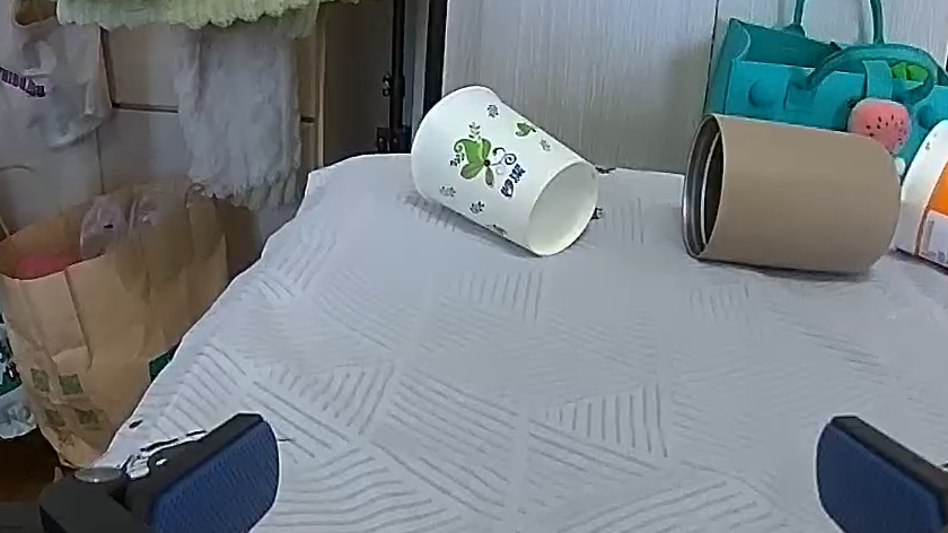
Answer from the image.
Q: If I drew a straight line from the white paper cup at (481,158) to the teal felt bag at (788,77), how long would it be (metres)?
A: 0.558 m
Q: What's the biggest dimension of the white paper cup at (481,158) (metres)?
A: 0.102 m
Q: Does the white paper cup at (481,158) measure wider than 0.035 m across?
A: Yes
